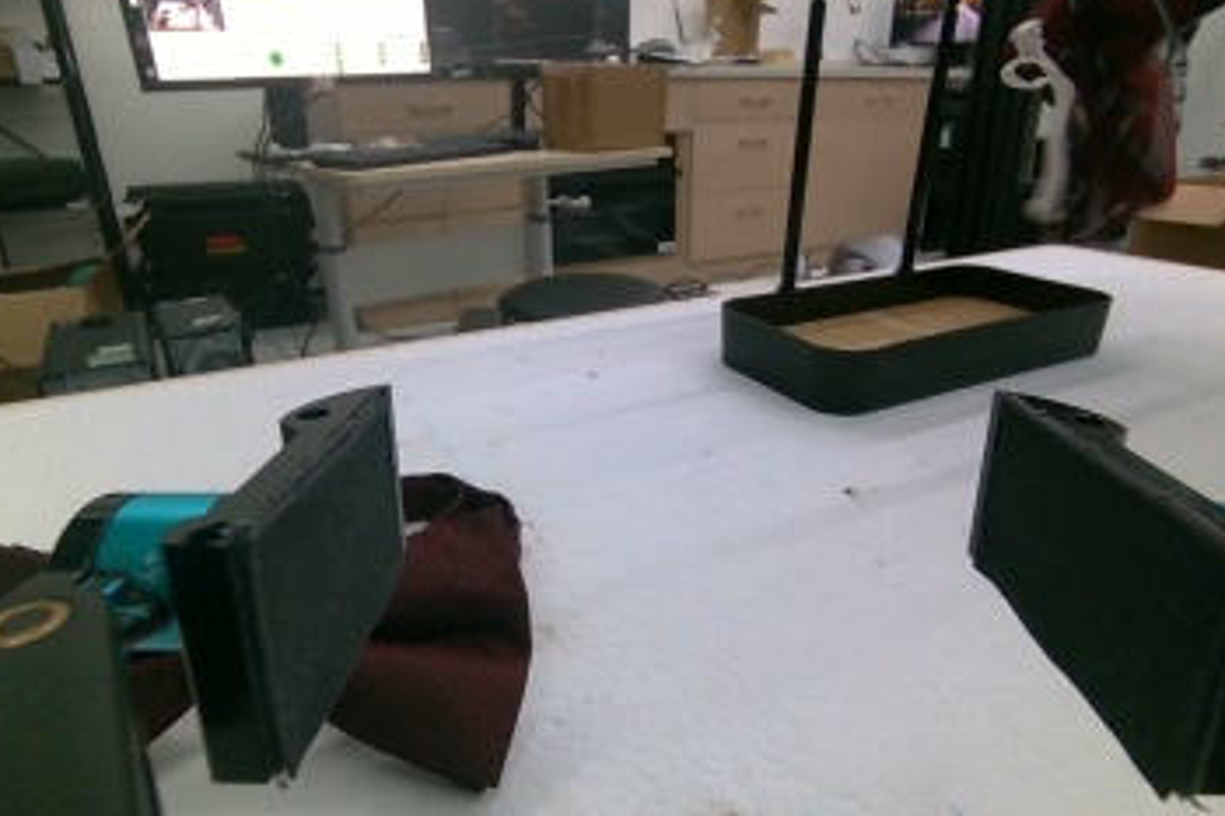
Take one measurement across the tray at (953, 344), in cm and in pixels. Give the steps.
Real span ≈ 20.0 cm
Edge pixels: (730, 365), (1108, 308)
Apparent span = √((1108 − 730)² + (365 − 308)²) = 382 px
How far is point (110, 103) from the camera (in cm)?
245.2
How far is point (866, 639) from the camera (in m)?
0.199
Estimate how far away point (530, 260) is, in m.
2.103
